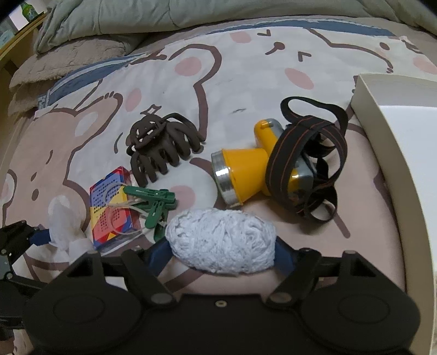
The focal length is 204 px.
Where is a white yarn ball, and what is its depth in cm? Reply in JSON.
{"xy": [221, 240], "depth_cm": 11.2}
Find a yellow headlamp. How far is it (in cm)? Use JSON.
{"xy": [245, 171], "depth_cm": 14.9}
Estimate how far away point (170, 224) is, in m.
0.12
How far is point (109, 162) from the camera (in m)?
0.25
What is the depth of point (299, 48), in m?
0.24
